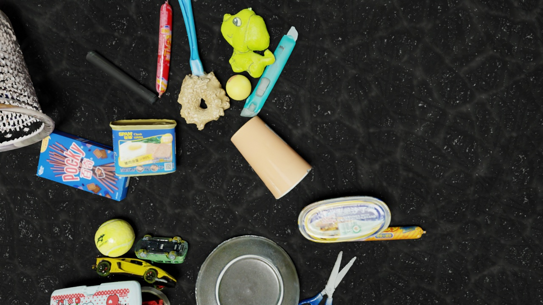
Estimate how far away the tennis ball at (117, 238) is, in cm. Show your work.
Opposite edges: (94, 238), (135, 238)
Physical span ≈ 7.1 cm
Span in the image = 135 - 94 = 41 px
Focal length ≈ 390 px
Distance from the camera = focal length * physical span / span in the image = 390 * 7.1 / 41 = 67.5 cm
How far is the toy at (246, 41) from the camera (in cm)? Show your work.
Opposite edges: (240, 10), (257, 77)
Physical span ≈ 10.8 cm
Span in the image = sqrt((257 - 240)^2 + (77 - 10)^2) = 69 px
Distance from the camera = focal length * physical span / span in the image = 390 * 10.8 / 69 = 61.0 cm
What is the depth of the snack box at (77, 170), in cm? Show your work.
Opposite edges: (40, 151), (129, 178)
Physical span ≈ 16.3 cm
Span in the image = sqrt((129 - 40)^2 + (178 - 151)^2) = 93 px
Distance from the camera = focal length * physical span / span in the image = 390 * 16.3 / 93 = 68.4 cm
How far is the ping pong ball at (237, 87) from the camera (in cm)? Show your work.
Opposite edges: (238, 74), (238, 100)
Physical span ≈ 4.2 cm
Span in the image = 100 - 74 = 26 px
Distance from the camera = focal length * physical span / span in the image = 390 * 4.2 / 26 = 63.0 cm
